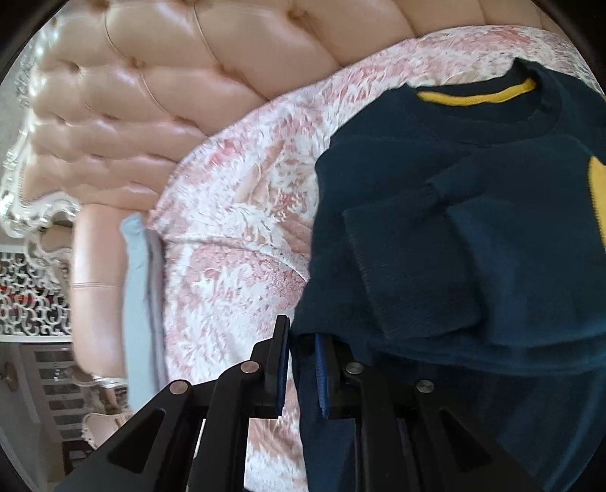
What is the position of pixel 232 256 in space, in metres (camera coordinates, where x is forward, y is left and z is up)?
(0.261, 0.077, 0.004)

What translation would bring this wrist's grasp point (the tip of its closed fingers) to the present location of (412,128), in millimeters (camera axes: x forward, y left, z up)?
(9, -82, 133)

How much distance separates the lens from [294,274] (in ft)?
0.72

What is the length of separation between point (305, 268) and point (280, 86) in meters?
0.29

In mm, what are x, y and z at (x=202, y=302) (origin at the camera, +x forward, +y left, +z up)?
(283, 127, -55)

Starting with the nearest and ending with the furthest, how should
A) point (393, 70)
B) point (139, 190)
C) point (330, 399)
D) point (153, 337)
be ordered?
point (330, 399) → point (393, 70) → point (153, 337) → point (139, 190)

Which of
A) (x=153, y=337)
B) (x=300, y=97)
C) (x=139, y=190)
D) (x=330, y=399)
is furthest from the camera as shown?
(x=139, y=190)

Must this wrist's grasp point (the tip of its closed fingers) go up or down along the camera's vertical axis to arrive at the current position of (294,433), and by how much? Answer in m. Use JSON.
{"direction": "down", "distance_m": 0.142}

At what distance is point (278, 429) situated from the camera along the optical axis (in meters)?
0.20

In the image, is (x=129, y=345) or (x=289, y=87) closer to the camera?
(x=289, y=87)

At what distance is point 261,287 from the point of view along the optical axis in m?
0.23

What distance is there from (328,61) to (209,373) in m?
0.45

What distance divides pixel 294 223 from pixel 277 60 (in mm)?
243

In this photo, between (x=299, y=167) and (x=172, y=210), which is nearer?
(x=299, y=167)

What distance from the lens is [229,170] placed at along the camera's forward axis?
0.966 ft

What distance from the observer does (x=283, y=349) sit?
89 millimetres

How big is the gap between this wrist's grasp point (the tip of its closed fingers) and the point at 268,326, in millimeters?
101

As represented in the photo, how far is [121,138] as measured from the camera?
12.42 inches

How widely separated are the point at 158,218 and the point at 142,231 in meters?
0.12

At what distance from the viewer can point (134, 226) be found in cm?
32.9

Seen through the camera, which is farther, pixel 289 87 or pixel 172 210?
pixel 172 210

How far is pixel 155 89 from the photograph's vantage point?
24.0cm

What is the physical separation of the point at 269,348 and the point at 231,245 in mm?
192

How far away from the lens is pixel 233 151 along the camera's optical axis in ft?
0.98

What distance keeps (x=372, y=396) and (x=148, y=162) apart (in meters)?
0.56

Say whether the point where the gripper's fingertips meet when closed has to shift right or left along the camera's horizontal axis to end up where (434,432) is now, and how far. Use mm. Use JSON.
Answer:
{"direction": "right", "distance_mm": 36}

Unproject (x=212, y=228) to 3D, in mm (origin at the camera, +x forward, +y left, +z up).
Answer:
(291, 114, 41)
